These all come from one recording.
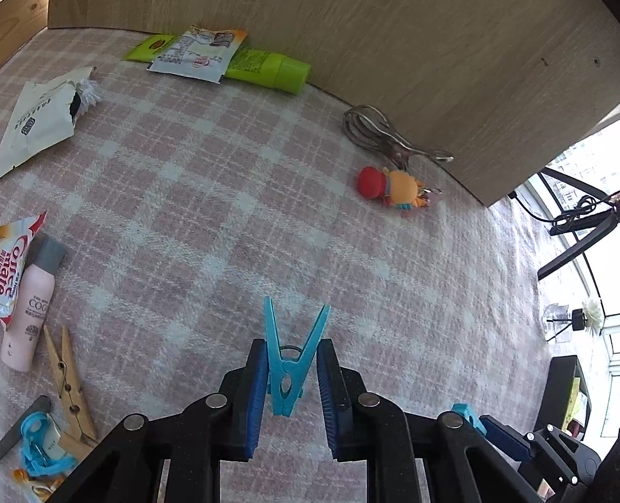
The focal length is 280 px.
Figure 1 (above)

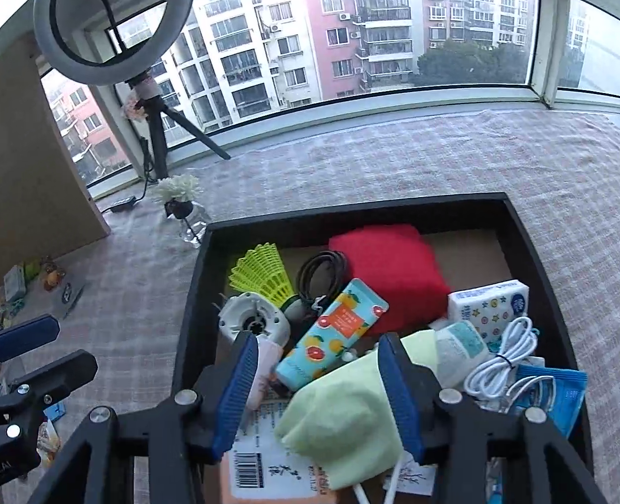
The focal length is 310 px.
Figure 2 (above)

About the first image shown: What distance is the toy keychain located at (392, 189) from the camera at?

~16.0 cm

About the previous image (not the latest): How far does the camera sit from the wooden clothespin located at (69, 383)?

~6.9 cm

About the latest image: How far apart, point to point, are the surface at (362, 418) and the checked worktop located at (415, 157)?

~37.5 cm

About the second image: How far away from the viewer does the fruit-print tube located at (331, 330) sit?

~22.4 cm

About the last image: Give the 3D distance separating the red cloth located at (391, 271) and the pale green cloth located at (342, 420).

~13.5 cm

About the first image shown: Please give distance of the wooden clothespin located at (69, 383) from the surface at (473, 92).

~33.2 cm

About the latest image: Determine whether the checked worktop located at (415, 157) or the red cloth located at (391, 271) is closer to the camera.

The red cloth

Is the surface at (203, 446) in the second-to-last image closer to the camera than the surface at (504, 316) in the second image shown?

Yes

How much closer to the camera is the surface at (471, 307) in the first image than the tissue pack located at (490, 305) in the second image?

4.4 cm

